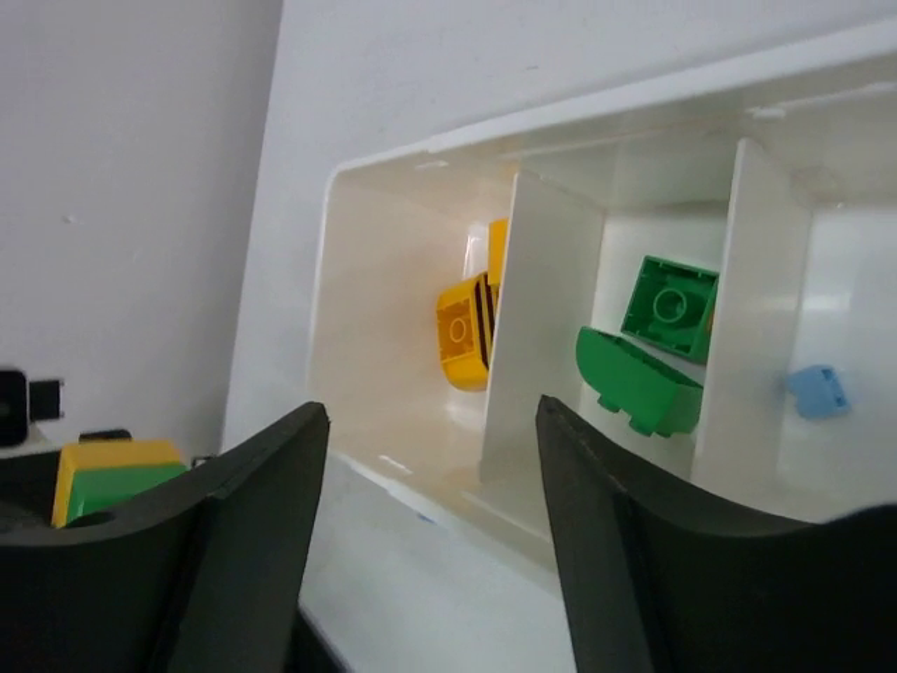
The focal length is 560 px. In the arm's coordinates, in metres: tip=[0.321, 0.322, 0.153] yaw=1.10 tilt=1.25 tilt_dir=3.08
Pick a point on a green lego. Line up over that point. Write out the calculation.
Green lego: at (659, 398)
Spot straight below the gripper: (623, 418)
Error right in the image ~ 0.015 m
Error up in the image ~ 0.006 m
Image right, in the arm's axes = (cos(yaw), sin(yaw)) = (cos(1.10), sin(1.10)) = (0.454, 0.891)
Image up, in the arm's axes = (-sin(yaw), cos(yaw)) = (-0.891, 0.454)
Move = error right * image right + error up * image up = 0.015 * (0.454, 0.891) + 0.006 * (-0.891, 0.454) = (0.001, 0.016) m
Target = tip + move = (0.321, 0.322) + (0.001, 0.016) = (0.322, 0.338) m
Distance to move = sqrt(0.001**2 + 0.016**2) = 0.016 m
Lined up to begin with (within 0.02 m)? 0.016 < 0.02, so yes
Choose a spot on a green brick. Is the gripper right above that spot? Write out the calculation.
Green brick: at (98, 490)
Spot straight below the gripper: (623, 418)
Error right in the image ~ -0.063 m
Error up in the image ~ -0.020 m
Image right, in the arm's axes = (cos(yaw), sin(yaw)) = (cos(1.10), sin(1.10)) = (0.454, 0.891)
Image up, in the arm's axes = (-sin(yaw), cos(yaw)) = (-0.891, 0.454)
Move = error right * image right + error up * image up = -0.063 * (0.454, 0.891) + (-0.020) * (-0.891, 0.454) = (-0.011, -0.065) m
Target = tip + move = (0.321, 0.322) + (-0.011, -0.065) = (0.310, 0.257) m
Distance to move = sqrt((-0.011)**2 + (-0.065)**2) = 0.066 m
Lined up (within 0.02 m)? 0.066 >= 0.02, so no
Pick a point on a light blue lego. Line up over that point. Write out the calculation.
Light blue lego: at (817, 389)
Spot straight below the gripper: (623, 418)
Error right in the image ~ 0.059 m
Error up in the image ~ 0.007 m
Image right, in the arm's axes = (cos(yaw), sin(yaw)) = (cos(1.10), sin(1.10)) = (0.454, 0.891)
Image up, in the arm's axes = (-sin(yaw), cos(yaw)) = (-0.891, 0.454)
Move = error right * image right + error up * image up = 0.059 * (0.454, 0.891) + 0.007 * (-0.891, 0.454) = (0.021, 0.056) m
Target = tip + move = (0.321, 0.322) + (0.021, 0.056) = (0.342, 0.378) m
Distance to move = sqrt(0.021**2 + 0.056**2) = 0.060 m
Lined up to begin with (within 0.02 m)? 0.060 >= 0.02, so no
